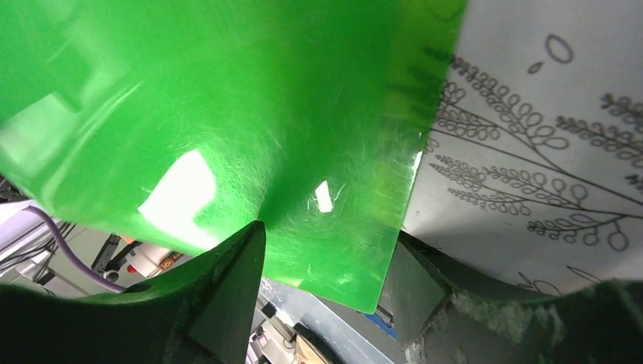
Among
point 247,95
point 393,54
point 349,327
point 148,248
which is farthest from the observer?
point 148,248

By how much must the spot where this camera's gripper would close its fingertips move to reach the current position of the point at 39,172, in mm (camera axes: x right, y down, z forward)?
(-173, -26, 48)

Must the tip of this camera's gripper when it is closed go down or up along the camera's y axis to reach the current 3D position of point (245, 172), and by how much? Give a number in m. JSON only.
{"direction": "up", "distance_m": 0.023}

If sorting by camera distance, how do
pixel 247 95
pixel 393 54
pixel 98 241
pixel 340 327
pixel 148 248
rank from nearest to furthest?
1. pixel 393 54
2. pixel 247 95
3. pixel 340 327
4. pixel 148 248
5. pixel 98 241

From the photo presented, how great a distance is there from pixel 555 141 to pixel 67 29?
0.14 metres

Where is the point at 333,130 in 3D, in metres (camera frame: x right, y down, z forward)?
(0.002, -0.015, 0.088)

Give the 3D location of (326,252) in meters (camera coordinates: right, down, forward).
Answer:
(0.001, 0.028, 0.137)

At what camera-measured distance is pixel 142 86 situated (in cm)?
11.2

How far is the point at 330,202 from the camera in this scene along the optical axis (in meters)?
0.11

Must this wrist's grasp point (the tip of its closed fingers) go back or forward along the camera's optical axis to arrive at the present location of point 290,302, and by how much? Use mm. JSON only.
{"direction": "forward", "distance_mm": 288}

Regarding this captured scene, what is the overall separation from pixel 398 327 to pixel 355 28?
0.322ft

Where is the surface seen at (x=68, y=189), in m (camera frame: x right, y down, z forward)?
(-0.158, 0.003, 0.200)

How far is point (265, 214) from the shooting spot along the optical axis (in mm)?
137

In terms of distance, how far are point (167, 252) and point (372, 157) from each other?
84.5 cm

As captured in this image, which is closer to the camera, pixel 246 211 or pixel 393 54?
pixel 393 54

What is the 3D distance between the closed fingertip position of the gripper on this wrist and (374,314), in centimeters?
8.1

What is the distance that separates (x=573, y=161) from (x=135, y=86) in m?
0.13

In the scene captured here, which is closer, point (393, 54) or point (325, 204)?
point (393, 54)

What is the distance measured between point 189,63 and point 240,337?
8.6 cm

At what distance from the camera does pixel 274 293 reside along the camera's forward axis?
19.97 inches

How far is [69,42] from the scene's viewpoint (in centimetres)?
11.3

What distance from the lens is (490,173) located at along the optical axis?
6.8 cm

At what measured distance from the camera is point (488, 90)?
0.06m

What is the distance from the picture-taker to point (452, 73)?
0.06 m

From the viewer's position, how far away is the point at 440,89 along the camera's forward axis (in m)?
0.06

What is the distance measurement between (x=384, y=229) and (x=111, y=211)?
0.564 ft

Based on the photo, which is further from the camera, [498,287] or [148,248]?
[148,248]
